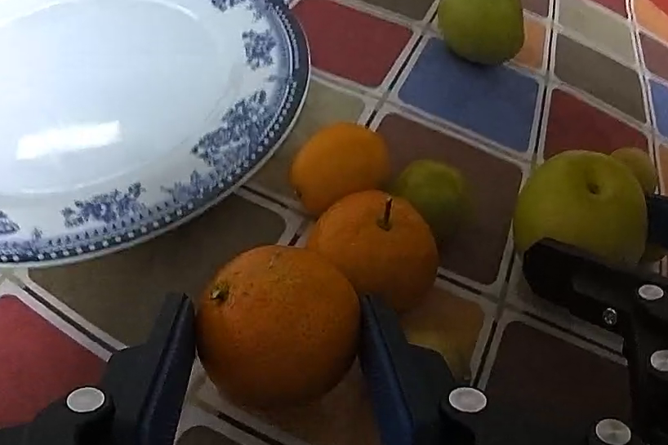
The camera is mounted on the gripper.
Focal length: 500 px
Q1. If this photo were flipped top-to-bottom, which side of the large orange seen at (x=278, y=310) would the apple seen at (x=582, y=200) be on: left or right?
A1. right

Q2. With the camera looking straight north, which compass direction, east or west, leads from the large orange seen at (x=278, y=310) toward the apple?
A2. east

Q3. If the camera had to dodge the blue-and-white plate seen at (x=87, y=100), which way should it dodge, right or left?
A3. right

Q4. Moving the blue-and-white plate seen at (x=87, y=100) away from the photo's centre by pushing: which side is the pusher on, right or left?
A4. right

